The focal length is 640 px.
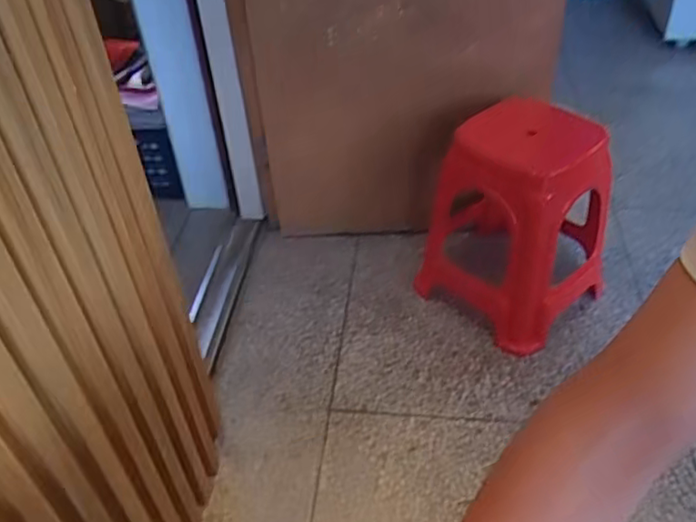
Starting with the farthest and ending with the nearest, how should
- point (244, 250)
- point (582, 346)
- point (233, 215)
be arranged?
point (233, 215), point (244, 250), point (582, 346)

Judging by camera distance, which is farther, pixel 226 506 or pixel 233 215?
pixel 233 215

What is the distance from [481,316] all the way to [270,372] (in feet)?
2.003

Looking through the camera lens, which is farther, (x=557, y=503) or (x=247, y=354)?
(x=247, y=354)

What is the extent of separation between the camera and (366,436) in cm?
152.0

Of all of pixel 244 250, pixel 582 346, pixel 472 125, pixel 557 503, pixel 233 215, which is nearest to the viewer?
pixel 557 503

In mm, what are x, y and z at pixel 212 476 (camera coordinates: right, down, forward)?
(-306, 485, 1449)

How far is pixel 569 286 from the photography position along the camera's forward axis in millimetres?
1667

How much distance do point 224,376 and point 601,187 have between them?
3.472 ft

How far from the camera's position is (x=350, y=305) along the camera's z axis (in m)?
1.872

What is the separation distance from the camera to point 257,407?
1.620 metres

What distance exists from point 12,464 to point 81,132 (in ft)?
1.378

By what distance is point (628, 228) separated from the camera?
2041 mm

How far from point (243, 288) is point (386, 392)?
1.871 feet

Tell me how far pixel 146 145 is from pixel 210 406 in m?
1.165

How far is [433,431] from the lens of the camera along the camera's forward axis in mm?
1524

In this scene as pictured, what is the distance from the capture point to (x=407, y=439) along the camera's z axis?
151.4 cm

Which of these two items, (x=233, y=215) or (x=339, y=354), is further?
(x=233, y=215)

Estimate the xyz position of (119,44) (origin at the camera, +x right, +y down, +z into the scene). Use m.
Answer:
(-0.911, -0.865, 2.561)

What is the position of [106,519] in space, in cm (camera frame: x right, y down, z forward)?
(-37.7, 40.5, 100.4)

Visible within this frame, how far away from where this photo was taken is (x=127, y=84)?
244.1 cm

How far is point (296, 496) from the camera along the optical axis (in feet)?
4.631

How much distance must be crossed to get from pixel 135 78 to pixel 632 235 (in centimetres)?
186.5
